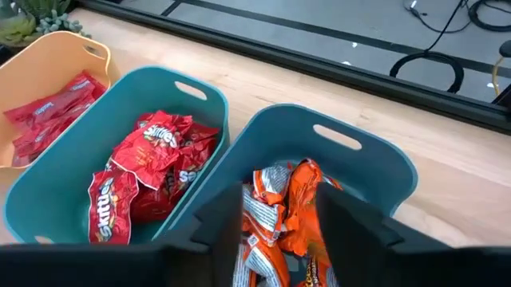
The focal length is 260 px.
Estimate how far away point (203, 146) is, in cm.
28.0
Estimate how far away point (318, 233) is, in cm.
21.3
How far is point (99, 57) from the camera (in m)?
0.366
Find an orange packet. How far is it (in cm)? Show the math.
Position in the image: (263, 256)
Edge pixels: (257, 272), (280, 250)
Size in the image = sqrt((280 - 257)^2 + (272 - 250)^2) = 32 px
True size: about 2.6 cm
Distance = focal length * true size / size in the image = 260 * 2.6 / 32 = 21.1 cm
